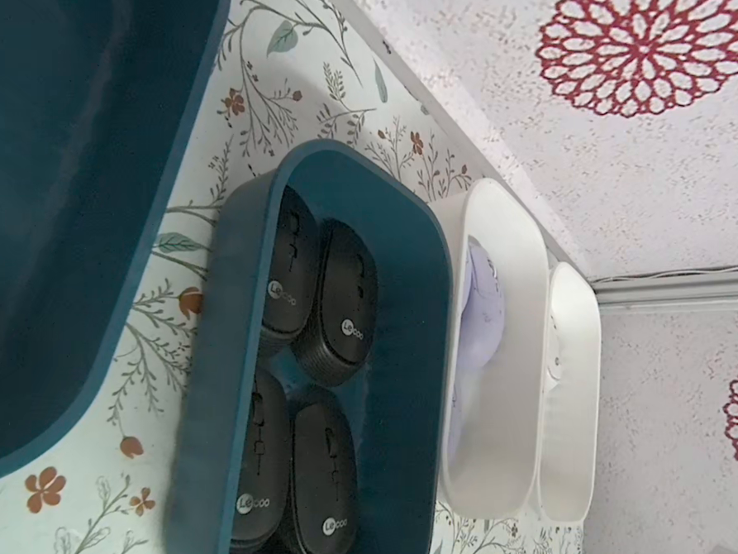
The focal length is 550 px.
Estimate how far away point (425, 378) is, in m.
0.382
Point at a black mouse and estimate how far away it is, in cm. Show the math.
Location: (335, 339)
Endpoints: (323, 383), (359, 236)
Span in the image = sqrt((359 - 323)^2 + (383 - 236)^2) = 151 px
True span ≈ 9.3 cm
Distance = focal length * true span / span in the image = 550 * 9.3 / 151 = 33.9 cm
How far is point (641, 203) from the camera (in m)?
0.671
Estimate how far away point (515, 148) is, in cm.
60.5
